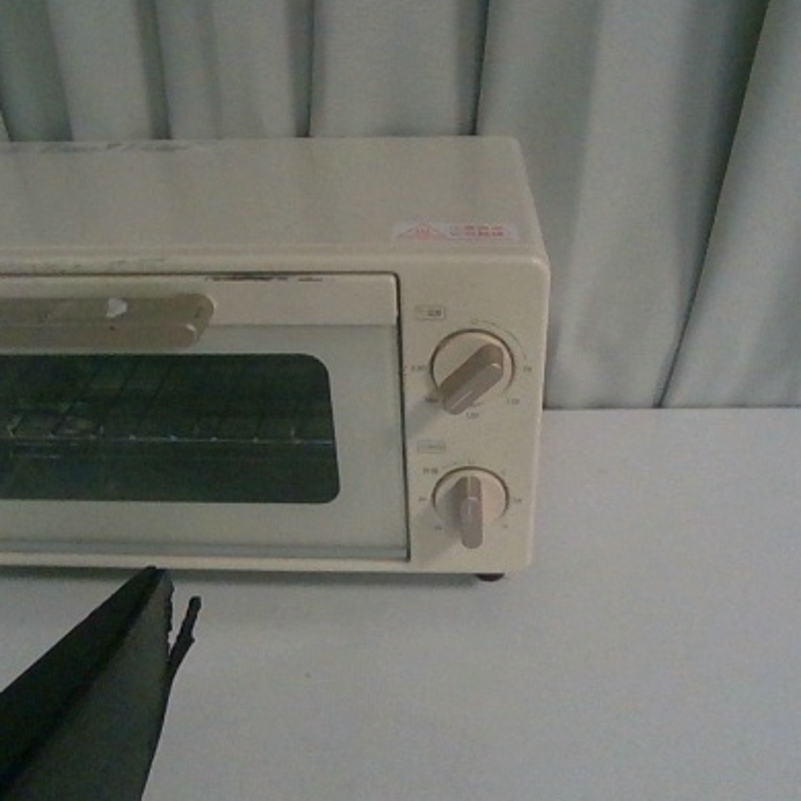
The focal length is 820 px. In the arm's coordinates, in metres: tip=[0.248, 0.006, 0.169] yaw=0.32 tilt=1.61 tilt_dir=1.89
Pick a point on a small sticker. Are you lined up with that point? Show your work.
Small sticker: pixel (405, 231)
Spot straight below the gripper: below the image
Gap right in the image ≈ -0.008 m
Gap up in the image ≈ 0.260 m
Image right, in the arm's axes = (cos(yaw), sin(yaw)) = (cos(0.32), sin(0.32)) = (0.949, 0.315)
Image up, in the arm's axes = (-sin(yaw), cos(yaw)) = (-0.315, 0.949)
Move = gap right · image right + gap up · image up = -0.008 · (0.949, 0.315) + 0.260 · (-0.315, 0.949) = (-0.089, 0.244) m
Target = tip + move = (0.248, 0.006) + (-0.089, 0.244) = (0.159, 0.250) m
Distance to move = √((-0.089)² + 0.244²) = 0.260 m
Lined up (within 0.02 m)? 0.260 ≥ 0.02, so no
